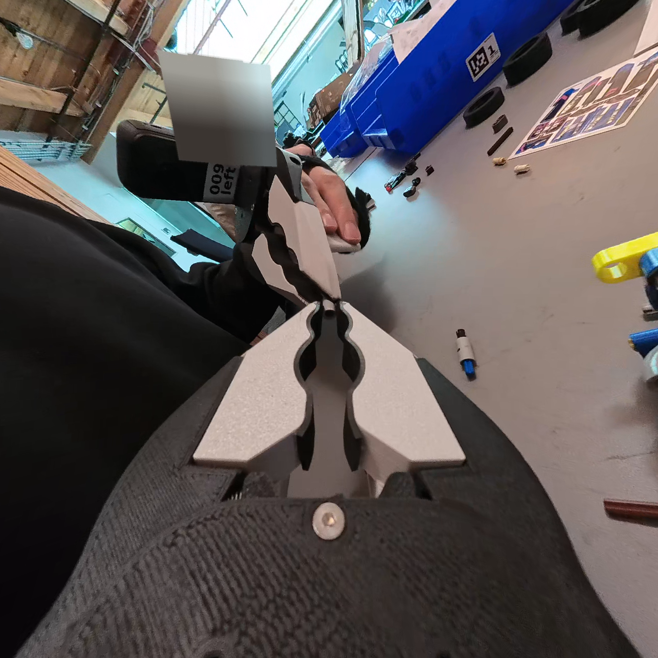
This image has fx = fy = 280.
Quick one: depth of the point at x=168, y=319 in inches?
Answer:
10.5 inches, roughly.
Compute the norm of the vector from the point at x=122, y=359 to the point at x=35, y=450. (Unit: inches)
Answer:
The distance is about 2.9 inches.
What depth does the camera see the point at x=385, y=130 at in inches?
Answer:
Depth: 17.2 inches.
